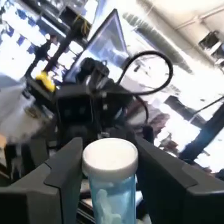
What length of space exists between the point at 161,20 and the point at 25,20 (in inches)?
119.97

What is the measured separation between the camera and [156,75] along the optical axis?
5315mm

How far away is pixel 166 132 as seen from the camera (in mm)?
5123

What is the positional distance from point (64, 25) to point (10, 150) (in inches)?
194.73

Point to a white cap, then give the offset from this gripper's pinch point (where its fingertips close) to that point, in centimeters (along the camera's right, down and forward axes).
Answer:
(110, 156), offset (0.3, 0.0, -1.6)

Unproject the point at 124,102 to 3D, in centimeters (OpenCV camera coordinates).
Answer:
(2.0, -1.5, 33.4)

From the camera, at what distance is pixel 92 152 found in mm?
96

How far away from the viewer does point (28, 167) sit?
229 millimetres

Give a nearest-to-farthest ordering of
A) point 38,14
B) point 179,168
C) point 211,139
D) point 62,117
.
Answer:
point 179,168 → point 62,117 → point 211,139 → point 38,14

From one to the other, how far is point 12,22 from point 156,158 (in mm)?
5429

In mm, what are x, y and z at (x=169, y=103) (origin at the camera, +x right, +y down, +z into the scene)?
(1399, -206, 5191)

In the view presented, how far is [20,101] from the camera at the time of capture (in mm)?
3709

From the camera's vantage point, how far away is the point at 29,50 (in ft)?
15.266

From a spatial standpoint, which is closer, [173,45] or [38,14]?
[173,45]

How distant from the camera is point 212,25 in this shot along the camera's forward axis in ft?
11.072

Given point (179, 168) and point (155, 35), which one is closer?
point (179, 168)

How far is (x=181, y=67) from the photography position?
14.395 ft

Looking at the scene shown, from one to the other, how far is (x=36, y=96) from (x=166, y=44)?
3.585 meters
